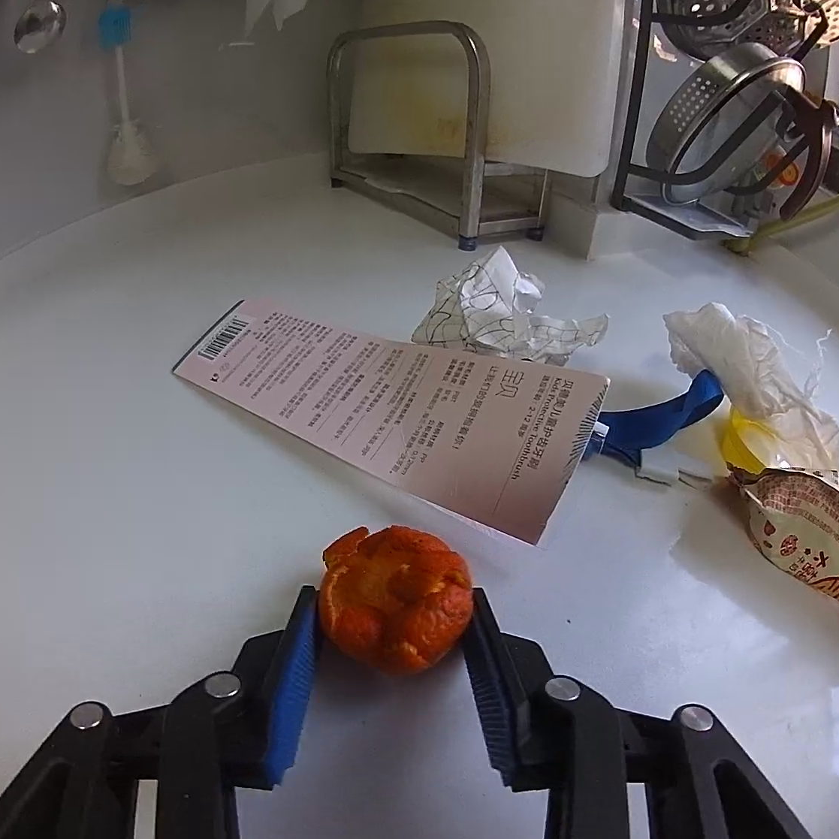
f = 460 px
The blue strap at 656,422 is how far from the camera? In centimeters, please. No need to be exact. Around 16 cm.
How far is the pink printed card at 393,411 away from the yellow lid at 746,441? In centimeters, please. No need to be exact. Around 15 cm.
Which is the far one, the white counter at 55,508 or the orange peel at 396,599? The white counter.
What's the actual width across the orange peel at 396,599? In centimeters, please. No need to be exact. Around 4 cm.
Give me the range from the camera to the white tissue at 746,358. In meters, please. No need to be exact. Around 0.14 m.
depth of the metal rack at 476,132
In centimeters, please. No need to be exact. Around 22 cm.
